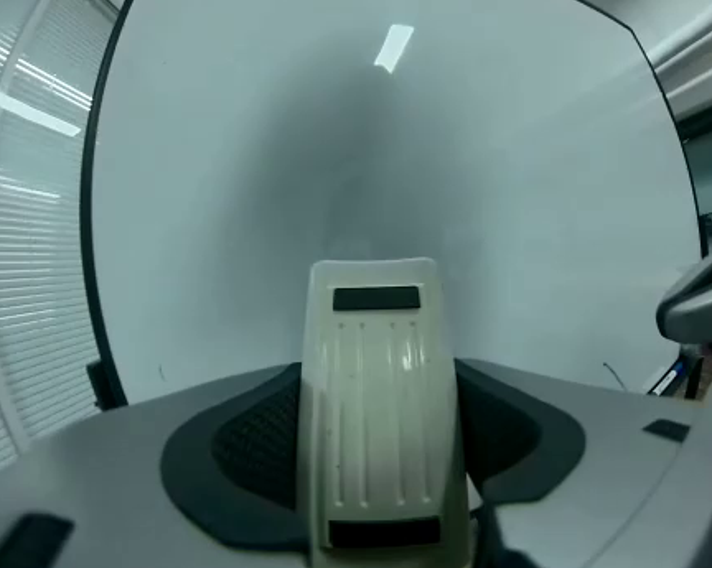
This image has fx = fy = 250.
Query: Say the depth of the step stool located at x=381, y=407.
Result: 0.074 m.
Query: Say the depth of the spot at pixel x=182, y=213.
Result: 0.201 m.
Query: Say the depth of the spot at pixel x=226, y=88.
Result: 0.191 m.
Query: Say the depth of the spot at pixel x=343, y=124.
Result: 0.210 m.
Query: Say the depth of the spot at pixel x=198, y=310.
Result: 0.213 m.
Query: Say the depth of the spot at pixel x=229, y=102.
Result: 0.194 m.
